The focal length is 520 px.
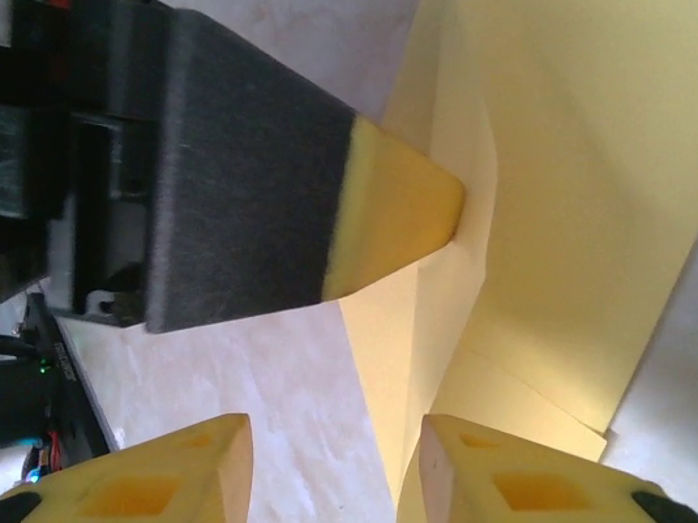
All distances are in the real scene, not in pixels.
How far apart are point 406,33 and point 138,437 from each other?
0.26 metres

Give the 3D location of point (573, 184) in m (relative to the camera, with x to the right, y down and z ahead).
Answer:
(0.055, -0.019, 0.126)

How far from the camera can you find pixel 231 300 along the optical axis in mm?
94

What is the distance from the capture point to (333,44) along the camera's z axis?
187 mm

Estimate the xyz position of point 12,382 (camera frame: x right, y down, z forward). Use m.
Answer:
(-0.235, 0.085, 0.350)

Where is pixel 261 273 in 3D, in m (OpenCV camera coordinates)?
(-0.016, 0.002, 0.094)

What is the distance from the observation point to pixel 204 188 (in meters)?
0.09

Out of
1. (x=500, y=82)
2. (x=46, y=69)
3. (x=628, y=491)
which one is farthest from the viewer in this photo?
(x=500, y=82)

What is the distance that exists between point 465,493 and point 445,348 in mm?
85

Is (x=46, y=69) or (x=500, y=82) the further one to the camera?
(x=500, y=82)

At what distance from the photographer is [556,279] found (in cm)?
12.9

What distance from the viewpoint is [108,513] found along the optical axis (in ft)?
0.22

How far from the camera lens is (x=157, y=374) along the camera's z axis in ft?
0.91

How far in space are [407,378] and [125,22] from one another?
0.12m

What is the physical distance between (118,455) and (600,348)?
0.341ft

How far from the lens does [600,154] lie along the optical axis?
122 mm

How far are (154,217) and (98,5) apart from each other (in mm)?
40

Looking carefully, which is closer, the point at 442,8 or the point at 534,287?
the point at 534,287

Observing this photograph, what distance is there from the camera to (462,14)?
14.9cm

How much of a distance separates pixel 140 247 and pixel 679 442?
0.390ft

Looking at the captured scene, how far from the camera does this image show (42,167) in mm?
85

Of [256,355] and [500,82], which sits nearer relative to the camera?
[500,82]

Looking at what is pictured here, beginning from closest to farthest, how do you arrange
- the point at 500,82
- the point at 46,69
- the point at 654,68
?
the point at 46,69 → the point at 654,68 → the point at 500,82
